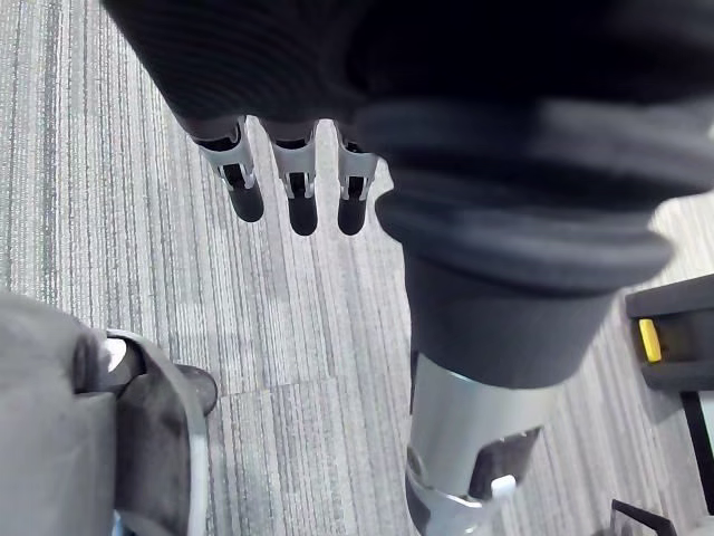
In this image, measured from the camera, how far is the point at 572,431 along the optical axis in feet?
2.190

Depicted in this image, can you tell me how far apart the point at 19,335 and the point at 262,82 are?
0.377 feet

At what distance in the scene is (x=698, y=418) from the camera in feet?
3.532

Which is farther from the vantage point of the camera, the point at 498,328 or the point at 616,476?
the point at 616,476

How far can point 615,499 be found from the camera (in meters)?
0.694

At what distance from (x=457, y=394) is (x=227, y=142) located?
102 millimetres

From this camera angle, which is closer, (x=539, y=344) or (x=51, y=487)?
(x=539, y=344)

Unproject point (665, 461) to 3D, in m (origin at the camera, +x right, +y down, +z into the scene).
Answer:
(0.758, 0.470, 0.853)

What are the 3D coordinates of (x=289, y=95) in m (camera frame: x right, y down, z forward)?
(-0.015, -0.036, 0.067)

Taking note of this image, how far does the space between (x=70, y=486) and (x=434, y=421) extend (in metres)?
0.122

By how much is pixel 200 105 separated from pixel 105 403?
0.125m

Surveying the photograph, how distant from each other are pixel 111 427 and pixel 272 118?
140 mm

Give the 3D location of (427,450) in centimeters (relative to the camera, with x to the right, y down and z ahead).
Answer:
(1.5, 4.2, 8.2)

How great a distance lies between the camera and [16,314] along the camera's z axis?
111 mm

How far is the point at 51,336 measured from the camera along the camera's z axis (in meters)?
0.116

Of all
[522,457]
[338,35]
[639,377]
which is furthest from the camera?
[639,377]

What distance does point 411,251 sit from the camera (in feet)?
0.226

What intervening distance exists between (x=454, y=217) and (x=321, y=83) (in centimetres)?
3.5

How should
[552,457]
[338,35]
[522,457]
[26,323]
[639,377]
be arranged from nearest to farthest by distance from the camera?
[338,35], [522,457], [26,323], [552,457], [639,377]

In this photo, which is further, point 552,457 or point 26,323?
point 552,457

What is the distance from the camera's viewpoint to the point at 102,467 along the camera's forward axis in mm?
127

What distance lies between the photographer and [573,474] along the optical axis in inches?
25.35

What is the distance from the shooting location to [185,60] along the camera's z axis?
62 mm
